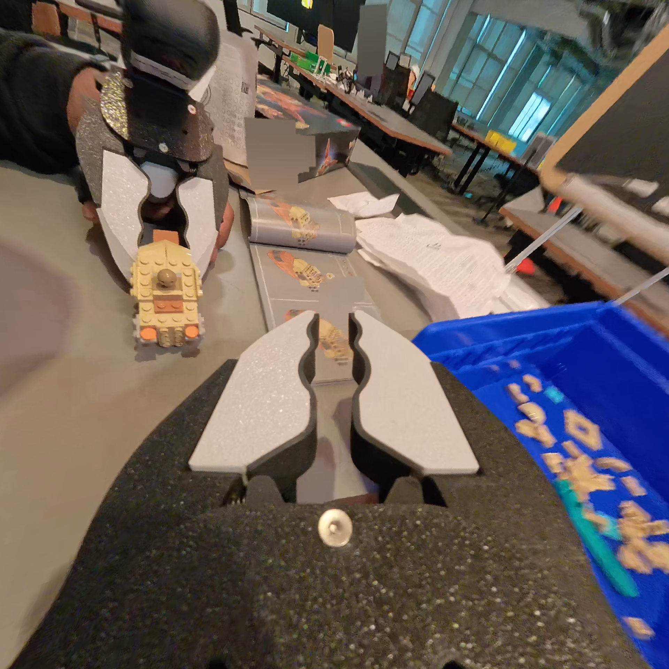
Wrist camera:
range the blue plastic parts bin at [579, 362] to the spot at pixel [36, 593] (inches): 17.4
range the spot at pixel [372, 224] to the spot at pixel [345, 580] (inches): 17.2
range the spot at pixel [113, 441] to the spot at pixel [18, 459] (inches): 1.5
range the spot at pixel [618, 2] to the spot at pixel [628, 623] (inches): 302.8
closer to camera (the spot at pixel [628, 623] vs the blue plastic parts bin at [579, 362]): spot at pixel [628, 623]
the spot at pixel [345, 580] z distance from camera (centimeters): 4.4
